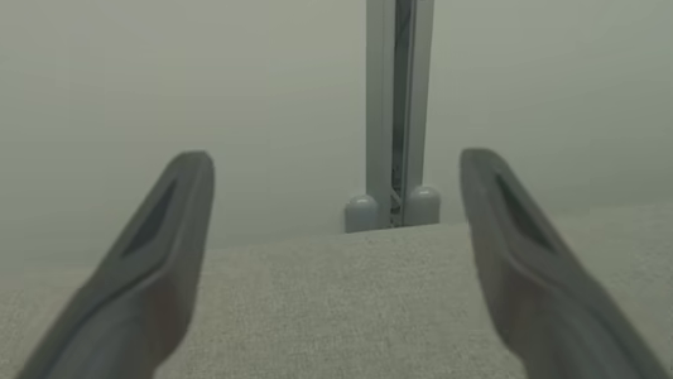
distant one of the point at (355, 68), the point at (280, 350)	The point at (355, 68)
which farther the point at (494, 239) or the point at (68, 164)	The point at (68, 164)
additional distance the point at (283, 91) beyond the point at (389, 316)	31cm
